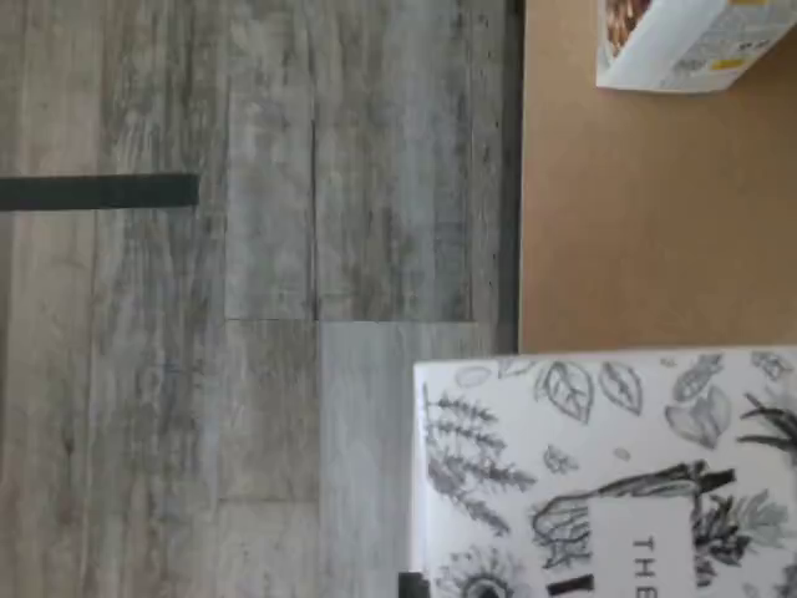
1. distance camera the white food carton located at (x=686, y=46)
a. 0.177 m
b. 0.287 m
b
